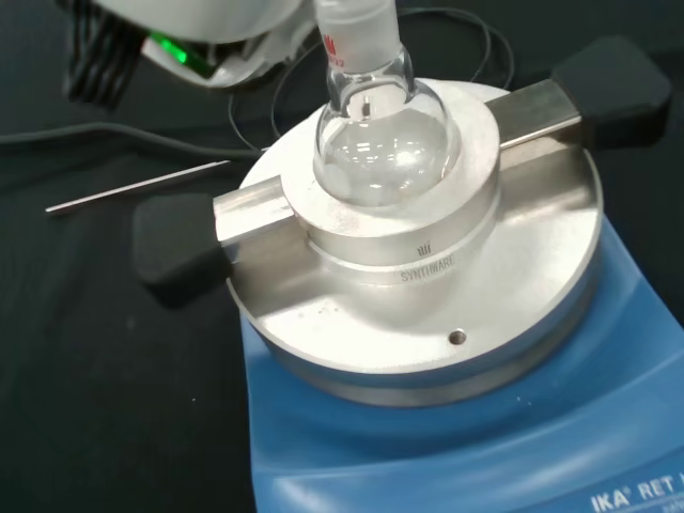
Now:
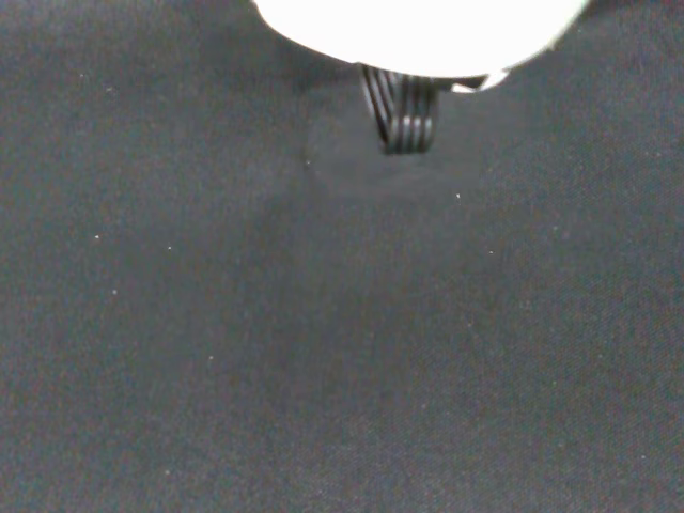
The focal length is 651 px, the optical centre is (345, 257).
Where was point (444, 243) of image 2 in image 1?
out of view
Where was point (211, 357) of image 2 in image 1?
out of view
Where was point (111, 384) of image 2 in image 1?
out of view
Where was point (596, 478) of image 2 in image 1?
out of view
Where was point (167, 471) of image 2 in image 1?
out of view
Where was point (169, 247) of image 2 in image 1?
out of view
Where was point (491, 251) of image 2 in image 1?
out of view
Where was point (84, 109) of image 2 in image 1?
out of view
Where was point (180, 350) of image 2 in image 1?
out of view
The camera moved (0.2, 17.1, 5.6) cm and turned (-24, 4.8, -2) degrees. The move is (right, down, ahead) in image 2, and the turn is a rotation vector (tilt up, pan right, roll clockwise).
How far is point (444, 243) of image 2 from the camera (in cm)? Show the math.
Match in image 1: out of view, so can't triangulate
Depth by eye ≈ 18.6 cm
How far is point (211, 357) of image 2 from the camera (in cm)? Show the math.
Match in image 1: out of view, so can't triangulate
Depth by eye ≈ 18.7 cm
